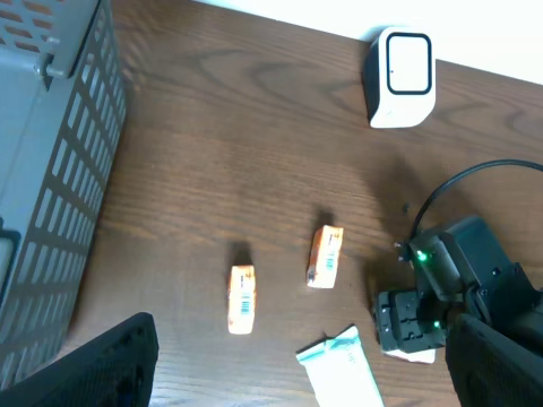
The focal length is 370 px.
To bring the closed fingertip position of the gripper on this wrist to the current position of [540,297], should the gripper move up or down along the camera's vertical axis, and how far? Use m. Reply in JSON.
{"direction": "down", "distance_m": 0.042}

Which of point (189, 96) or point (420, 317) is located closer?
point (420, 317)

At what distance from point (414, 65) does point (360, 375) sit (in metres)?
0.421

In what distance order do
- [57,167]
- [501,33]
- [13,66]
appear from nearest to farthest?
[57,167] → [13,66] → [501,33]

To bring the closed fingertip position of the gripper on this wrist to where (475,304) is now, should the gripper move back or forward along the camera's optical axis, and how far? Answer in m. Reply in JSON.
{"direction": "forward", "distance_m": 0.188}

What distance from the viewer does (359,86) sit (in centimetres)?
56.5

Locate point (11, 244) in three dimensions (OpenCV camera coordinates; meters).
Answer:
(-0.150, 0.024, 0.223)

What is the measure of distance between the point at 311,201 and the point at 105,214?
262mm

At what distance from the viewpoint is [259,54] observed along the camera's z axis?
54.7cm

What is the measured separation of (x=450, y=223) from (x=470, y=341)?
10.62 inches

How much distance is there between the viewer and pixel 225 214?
0.487 meters

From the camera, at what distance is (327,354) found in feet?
1.483

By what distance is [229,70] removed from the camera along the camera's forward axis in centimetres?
53.3

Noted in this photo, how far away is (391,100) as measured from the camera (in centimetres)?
49.5

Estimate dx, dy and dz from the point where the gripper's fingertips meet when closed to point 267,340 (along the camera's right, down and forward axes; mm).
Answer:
(-10, 138, 366)

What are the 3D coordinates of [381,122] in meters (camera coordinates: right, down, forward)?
(0.165, -0.121, 0.539)

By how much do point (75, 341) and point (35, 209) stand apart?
25.6cm

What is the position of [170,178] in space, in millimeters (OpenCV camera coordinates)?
(-129, -33, 485)

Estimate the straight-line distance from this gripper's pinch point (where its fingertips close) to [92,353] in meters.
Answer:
0.046

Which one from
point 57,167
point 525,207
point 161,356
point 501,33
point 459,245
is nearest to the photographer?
point 57,167

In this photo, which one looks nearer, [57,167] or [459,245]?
[57,167]

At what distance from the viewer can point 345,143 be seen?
0.540m

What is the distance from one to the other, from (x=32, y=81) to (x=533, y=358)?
1.875ft

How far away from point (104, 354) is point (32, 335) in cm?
26.3

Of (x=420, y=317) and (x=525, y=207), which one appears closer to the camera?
(x=420, y=317)

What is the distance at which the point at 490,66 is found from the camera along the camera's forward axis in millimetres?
608

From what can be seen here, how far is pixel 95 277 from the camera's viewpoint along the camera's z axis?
1.459ft
